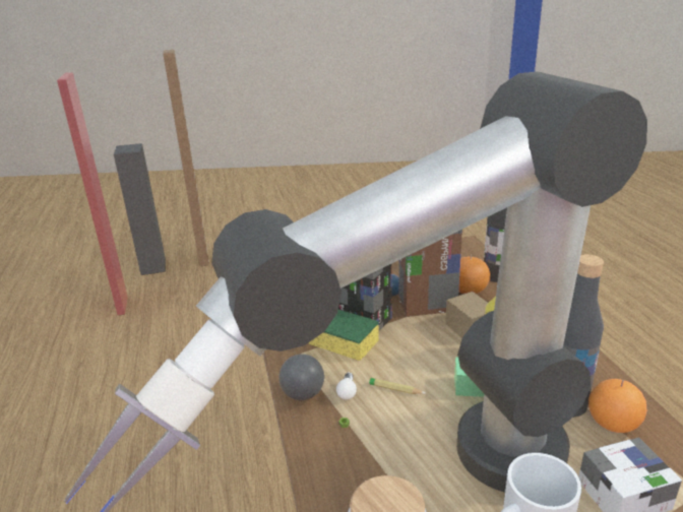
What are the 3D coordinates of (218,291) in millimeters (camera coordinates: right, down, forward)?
(-118, 34, 555)

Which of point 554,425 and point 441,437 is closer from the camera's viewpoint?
point 554,425

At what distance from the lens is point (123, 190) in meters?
2.60

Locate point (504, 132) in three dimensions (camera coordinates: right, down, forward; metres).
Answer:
(0.151, -0.114, 0.528)

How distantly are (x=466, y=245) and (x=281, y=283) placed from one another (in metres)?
0.82

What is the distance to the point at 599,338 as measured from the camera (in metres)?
0.74

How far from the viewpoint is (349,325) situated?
945 mm

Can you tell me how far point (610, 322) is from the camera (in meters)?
2.29

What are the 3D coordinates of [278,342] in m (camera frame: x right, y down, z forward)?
(-0.060, 0.084, 0.556)

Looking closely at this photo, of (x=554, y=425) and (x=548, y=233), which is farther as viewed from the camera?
(x=554, y=425)

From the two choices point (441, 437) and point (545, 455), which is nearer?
point (545, 455)

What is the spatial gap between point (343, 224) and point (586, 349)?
40.3cm

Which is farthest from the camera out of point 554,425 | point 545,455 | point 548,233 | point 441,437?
point 441,437

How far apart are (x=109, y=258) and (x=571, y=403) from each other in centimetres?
210.5

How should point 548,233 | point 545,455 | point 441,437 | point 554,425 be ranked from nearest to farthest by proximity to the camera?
point 548,233, point 545,455, point 554,425, point 441,437

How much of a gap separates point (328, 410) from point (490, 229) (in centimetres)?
48.7

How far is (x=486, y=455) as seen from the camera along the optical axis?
0.69 metres

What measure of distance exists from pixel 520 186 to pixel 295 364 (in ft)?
1.42

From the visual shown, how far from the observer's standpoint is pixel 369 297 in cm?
95.3

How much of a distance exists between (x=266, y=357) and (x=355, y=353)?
0.482 feet

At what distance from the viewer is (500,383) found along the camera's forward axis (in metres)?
0.63

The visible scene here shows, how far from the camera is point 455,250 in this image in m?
0.98

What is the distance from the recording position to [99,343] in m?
2.31
